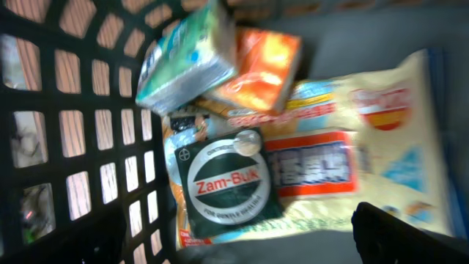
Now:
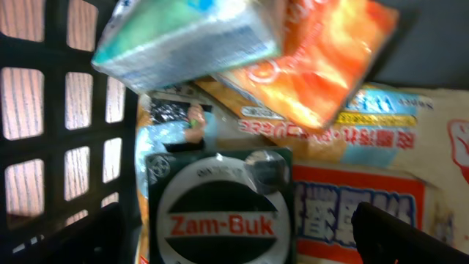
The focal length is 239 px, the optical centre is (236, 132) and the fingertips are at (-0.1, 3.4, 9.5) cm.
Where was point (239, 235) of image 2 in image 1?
[239, 183]
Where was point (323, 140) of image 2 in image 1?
[282, 121]
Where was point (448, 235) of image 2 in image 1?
[367, 158]
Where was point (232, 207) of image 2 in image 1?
[231, 168]
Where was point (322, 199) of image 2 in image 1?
[290, 158]
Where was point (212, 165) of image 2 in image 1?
[215, 146]
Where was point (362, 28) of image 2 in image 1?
[281, 50]
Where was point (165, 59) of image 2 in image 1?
[178, 89]
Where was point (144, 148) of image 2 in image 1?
[170, 151]
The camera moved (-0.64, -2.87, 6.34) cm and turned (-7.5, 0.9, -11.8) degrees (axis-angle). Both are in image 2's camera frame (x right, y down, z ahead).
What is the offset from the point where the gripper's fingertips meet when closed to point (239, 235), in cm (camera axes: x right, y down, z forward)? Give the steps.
In image 1: (239, 183)
Lens distortion: small
With the camera's turn undone = (239, 183) rotated by (7.5, -0.9, 11.8) degrees = (228, 150)
Disparity in y = 150 − 235 = -85 px
Pixels from centre = 150 − 132 = 18 px
Depth = (focal length × move down − pixels from centre × move ahead) / disparity = (239 × (-2.87) − 18 × 6.34) / (-85) = (-685.93 − 114.12) / (-85) = -800.05 / (-85) = 9.4 cm
Right of the camera = (x − centre x) × depth / focal length = (239 − 236) × 9.4 / 239 = 0.1 cm
Down from the camera = (y − centre y) × depth / focal length = (235 − 132) × 9.4 / 239 = 4.1 cm
Offset = (right, down, depth) − fingertips = (0.1, 4.1, 9.4) − (-0.1, 3.4, 9.5) = (0.2, 0.7, -0.1) cm
Between the fingers? yes
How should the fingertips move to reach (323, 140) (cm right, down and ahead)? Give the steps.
In image 1: (282, 121)
Lens distortion: small
With the camera's turn undone = (282, 121) rotated by (7.5, -0.9, 11.8) degrees = (283, 99)
Disparity in y = 99 − 140 = -41 px
Pixels from centre = 99 − 132 = -33 px
Depth = (focal length × move down − pixels from centre × move ahead) / disparity = (239 × (-2.87) − (-33) × 6.34) / (-41) = (-685.93 − (-209.22)) / (-41) = -476.71 / (-41) = 11.6 cm
Right of the camera = (x − centre x) × depth / focal length = (323 − 236) × 11.6 / 239 = 4.2 cm
Down from the camera = (y − centre y) × depth / focal length = (140 − 132) × 11.6 / 239 = 0.4 cm
Offset = (right, down, depth) − fingertips = (4.2, 0.4, 11.6) − (-0.1, 3.4, 9.5) = (4.3, -3.0, 2.1) cm
Between the fingers? no
